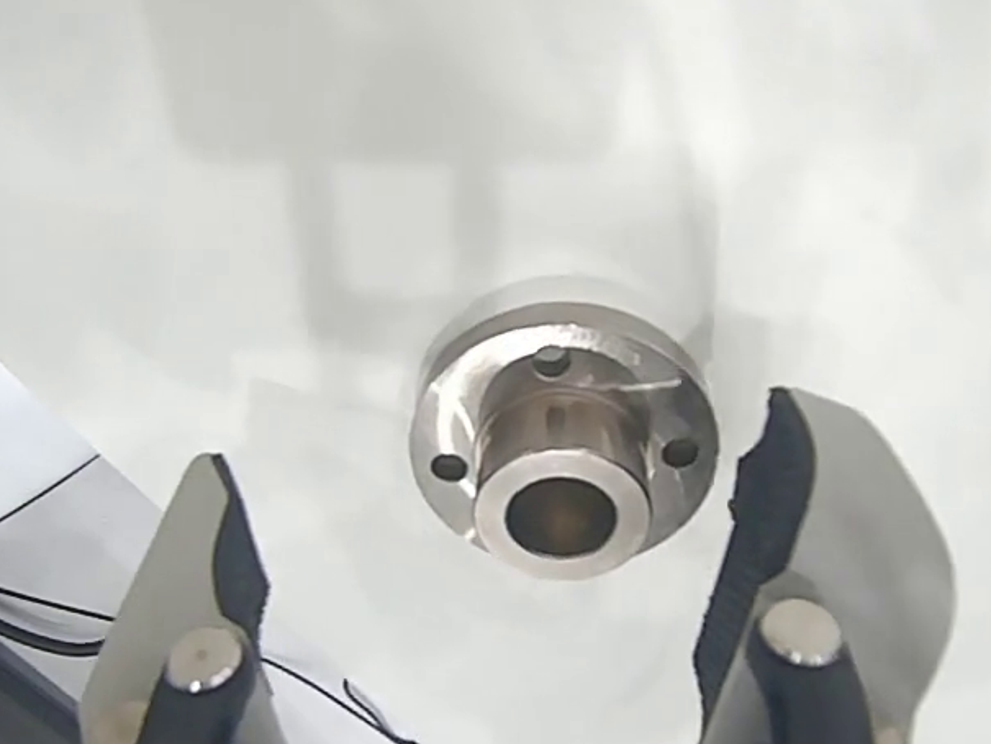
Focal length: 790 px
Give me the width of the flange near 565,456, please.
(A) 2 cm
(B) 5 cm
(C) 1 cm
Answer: B
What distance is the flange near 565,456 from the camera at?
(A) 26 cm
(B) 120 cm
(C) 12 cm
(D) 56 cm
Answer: C
